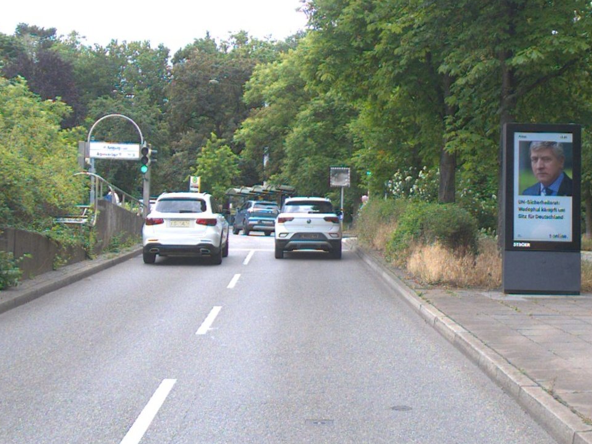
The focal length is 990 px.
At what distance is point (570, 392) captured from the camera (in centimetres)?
750

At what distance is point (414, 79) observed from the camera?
22191mm

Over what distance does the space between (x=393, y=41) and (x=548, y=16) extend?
5890 millimetres

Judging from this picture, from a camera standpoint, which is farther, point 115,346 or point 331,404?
point 115,346

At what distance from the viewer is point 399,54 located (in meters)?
21.7

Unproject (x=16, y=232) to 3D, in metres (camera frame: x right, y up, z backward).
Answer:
(-4.48, -0.16, -16.02)

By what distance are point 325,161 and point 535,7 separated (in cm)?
3584

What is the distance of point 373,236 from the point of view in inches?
1123

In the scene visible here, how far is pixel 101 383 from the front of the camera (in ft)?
28.0

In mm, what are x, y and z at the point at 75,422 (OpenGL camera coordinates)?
(-1563, -1356, -7078)

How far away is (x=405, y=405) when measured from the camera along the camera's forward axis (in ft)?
25.5

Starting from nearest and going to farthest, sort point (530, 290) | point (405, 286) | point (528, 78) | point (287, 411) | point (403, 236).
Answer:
1. point (287, 411)
2. point (530, 290)
3. point (405, 286)
4. point (528, 78)
5. point (403, 236)

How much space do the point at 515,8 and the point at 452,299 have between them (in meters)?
6.46

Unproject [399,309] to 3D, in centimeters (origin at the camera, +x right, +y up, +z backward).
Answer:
(156, -125, -1494)

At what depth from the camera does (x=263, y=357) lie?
10099 mm

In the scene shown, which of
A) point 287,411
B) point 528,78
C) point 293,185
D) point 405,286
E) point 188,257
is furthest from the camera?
point 293,185

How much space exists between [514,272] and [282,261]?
1026 cm

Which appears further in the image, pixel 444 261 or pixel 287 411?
pixel 444 261

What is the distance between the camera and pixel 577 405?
7052mm

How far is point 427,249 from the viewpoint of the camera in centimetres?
1871

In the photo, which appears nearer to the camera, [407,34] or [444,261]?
[444,261]

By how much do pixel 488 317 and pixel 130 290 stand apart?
723 cm

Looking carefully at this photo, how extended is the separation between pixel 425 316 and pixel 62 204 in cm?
1103
